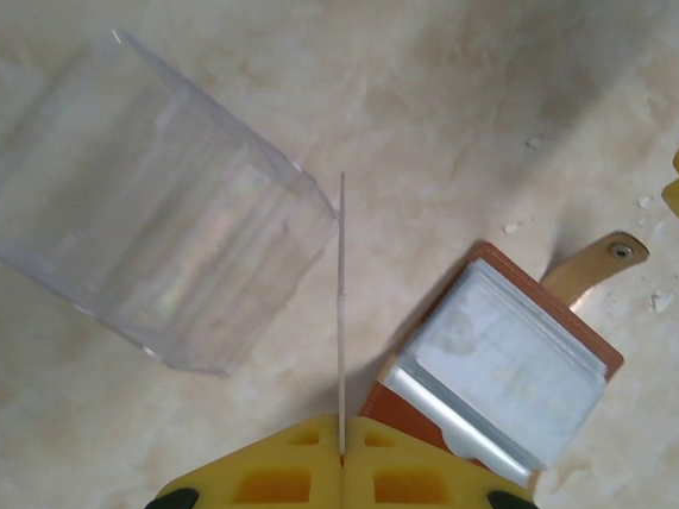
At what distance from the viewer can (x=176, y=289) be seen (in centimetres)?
24.3

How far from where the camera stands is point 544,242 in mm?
262

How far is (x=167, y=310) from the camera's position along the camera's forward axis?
0.242 metres

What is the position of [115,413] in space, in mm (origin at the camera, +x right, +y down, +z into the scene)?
(-115, 81, 236)

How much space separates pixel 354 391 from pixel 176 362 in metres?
0.094

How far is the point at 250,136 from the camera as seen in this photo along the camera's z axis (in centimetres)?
25.4

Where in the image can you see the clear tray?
(145, 255)

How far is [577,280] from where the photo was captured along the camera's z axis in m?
0.256

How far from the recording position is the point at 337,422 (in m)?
0.086

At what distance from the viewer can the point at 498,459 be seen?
23.7cm

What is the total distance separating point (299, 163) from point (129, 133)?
9.1 centimetres

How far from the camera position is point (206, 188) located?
0.817 ft

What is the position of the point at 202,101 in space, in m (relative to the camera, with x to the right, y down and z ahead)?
(-0.073, -0.082, 0.253)

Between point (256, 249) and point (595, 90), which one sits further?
point (595, 90)

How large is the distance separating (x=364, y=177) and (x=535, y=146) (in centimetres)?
10.0

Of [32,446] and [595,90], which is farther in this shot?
[595,90]

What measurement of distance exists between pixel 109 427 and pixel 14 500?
5.8 cm
